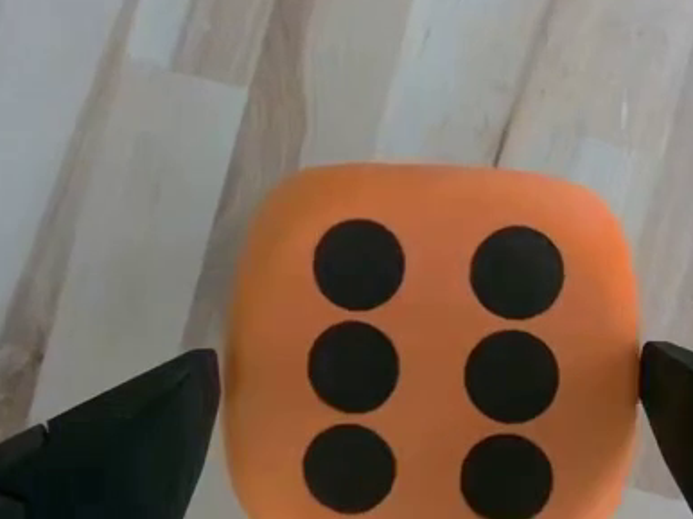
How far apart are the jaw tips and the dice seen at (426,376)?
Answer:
0.4 cm
